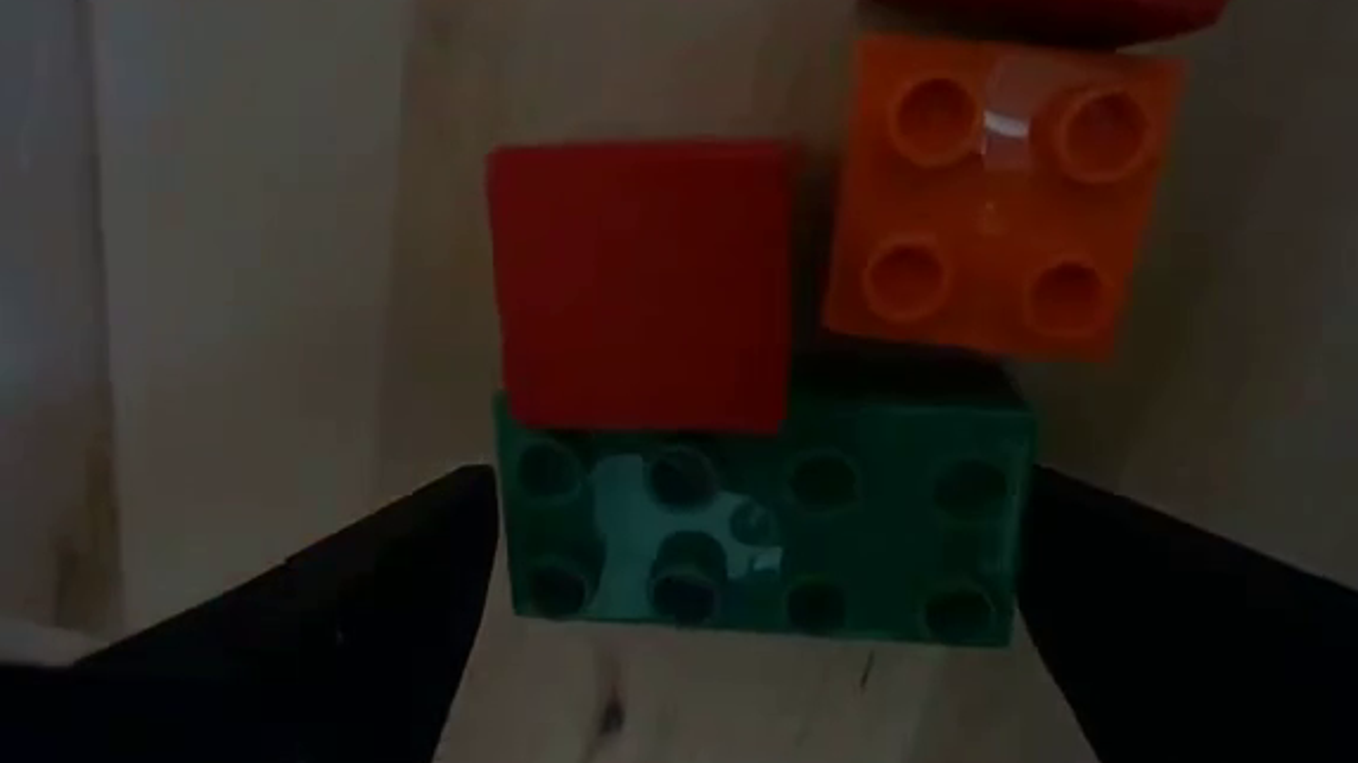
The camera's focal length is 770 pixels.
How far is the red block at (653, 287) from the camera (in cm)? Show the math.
Real size ≈ 2.9 cm
Edges: (498, 287), (788, 287)
Size in the image = 788 − 498 = 290 px
Distance = focal length × real size ÷ size in the image = 770 × 2.9 ÷ 290 = 7.7 cm
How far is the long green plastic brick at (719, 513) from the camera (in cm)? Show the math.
Real size ≈ 5.9 cm
Edges: (507, 506), (1018, 524)
Size in the image = √((1018 − 507)² + (524 − 506)²) = 511 px
Distance = focal length × real size ÷ size in the image = 770 × 5.9 ÷ 511 = 8.9 cm
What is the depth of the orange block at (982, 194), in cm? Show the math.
Real size ≈ 3.0 cm
Edges: (843, 177), (1149, 215)
Size in the image = √((1149 − 843)² + (215 − 177)²) = 308 px
Distance = focal length × real size ÷ size in the image = 770 × 3.0 ÷ 308 = 7.5 cm
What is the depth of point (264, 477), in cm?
12.3
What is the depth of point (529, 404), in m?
0.081
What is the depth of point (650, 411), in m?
0.080
